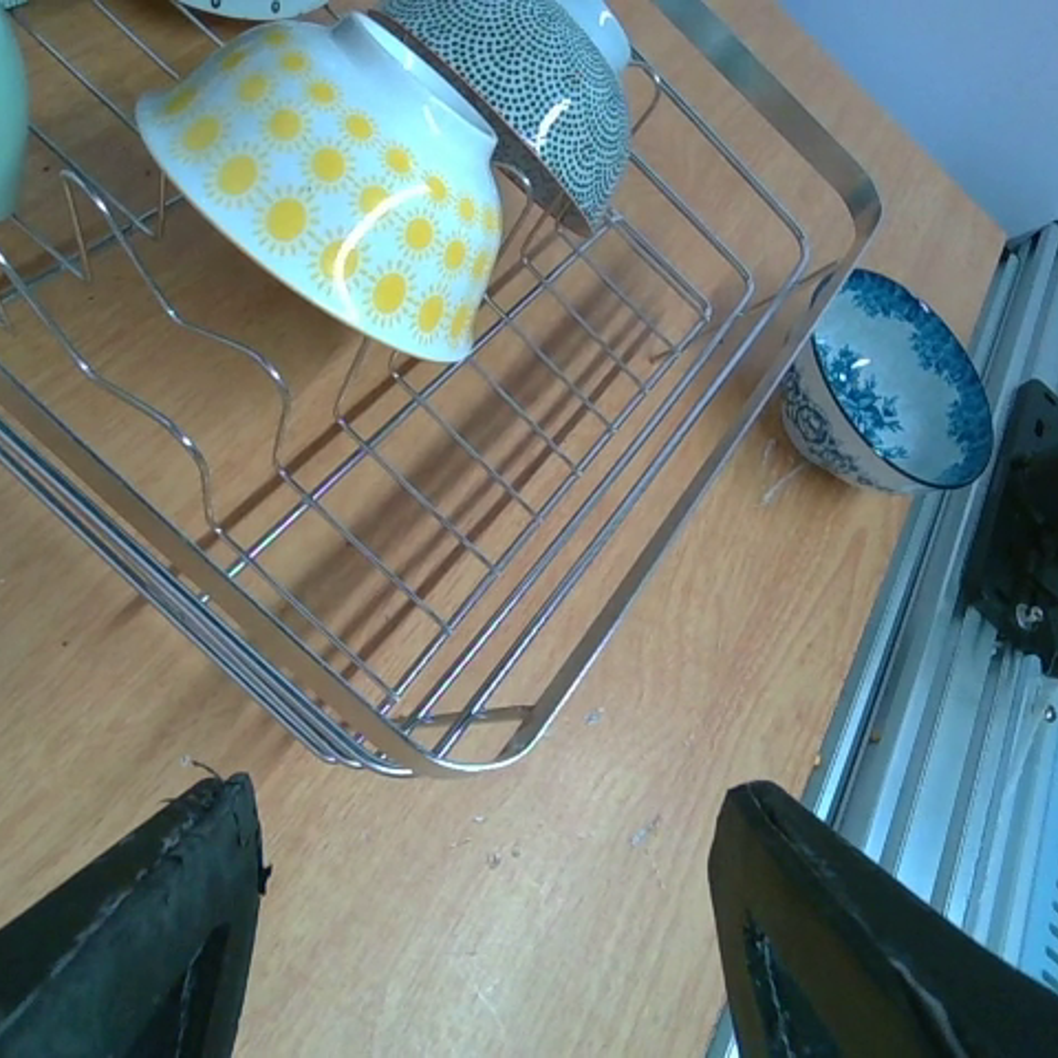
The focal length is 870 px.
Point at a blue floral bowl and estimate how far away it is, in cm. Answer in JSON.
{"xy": [887, 408], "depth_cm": 45.6}
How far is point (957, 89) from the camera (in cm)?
64.0
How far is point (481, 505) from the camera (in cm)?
34.0
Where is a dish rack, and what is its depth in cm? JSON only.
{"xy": [366, 523], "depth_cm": 31.6}
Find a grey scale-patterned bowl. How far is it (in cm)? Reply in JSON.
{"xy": [519, 56], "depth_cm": 28.0}
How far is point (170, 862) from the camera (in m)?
0.073
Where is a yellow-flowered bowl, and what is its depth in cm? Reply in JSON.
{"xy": [322, 148], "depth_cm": 21.8}
